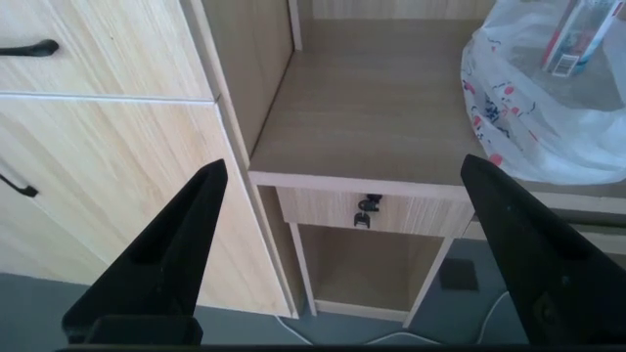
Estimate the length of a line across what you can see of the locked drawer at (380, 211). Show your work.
Actual size ~ 28.2 cm
Edges: (280, 204), (470, 219)
Size in pixels = sqrt((470 - 280)**2 + (219 - 204)**2) = 191 px
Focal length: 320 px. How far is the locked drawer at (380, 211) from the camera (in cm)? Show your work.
Distance from the camera = focal length * actual size / size in pixels = 320 * 28.2 / 191 = 47.2 cm
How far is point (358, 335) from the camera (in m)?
0.903
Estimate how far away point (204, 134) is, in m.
0.388
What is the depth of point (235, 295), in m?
0.787
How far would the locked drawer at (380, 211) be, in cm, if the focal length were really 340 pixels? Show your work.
Distance from the camera = focal length * actual size / size in pixels = 340 * 28.2 / 191 = 50.2 cm
